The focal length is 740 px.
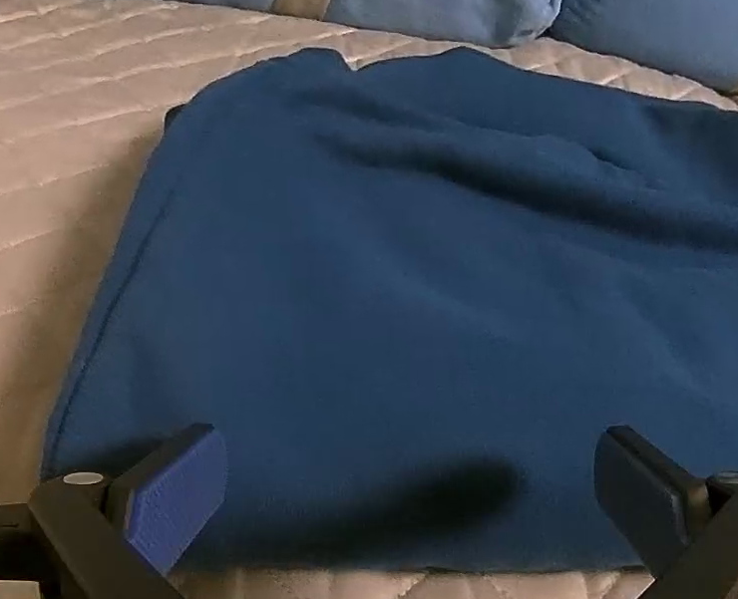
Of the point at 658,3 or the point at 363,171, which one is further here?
the point at 658,3

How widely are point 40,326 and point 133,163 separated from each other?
121 mm

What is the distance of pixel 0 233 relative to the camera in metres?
0.289

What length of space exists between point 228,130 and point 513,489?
181mm

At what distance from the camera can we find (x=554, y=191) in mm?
300

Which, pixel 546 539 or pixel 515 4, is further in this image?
pixel 515 4

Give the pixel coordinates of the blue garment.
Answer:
(518,253)

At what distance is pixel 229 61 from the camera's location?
1.494ft

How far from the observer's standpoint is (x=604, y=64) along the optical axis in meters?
0.525

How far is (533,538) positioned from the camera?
186 mm

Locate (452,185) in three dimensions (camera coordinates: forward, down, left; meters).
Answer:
(0.303, -0.047, -0.034)

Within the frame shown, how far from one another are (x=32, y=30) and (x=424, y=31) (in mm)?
280

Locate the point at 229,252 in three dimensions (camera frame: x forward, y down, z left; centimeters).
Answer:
(23.3, -1.5, 4.4)

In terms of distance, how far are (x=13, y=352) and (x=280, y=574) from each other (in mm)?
126

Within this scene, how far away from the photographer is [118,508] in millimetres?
92

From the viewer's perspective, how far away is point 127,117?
0.381m

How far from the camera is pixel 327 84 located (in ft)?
1.125

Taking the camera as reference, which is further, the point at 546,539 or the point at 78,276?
the point at 78,276
